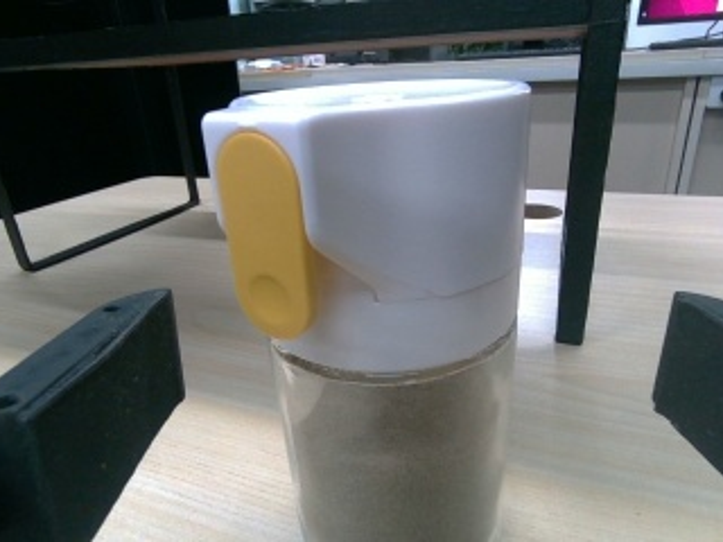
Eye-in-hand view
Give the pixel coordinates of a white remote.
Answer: not found
Report the depth value at pixel (586, 459). Use centimeters. Digits only.
Answer: 23.4
Find the shaker and give the pixel.
Answer: (396, 306)
Does pixel (430, 448) or pixel (245, 504) sit farther from the camera?
Answer: pixel (245, 504)
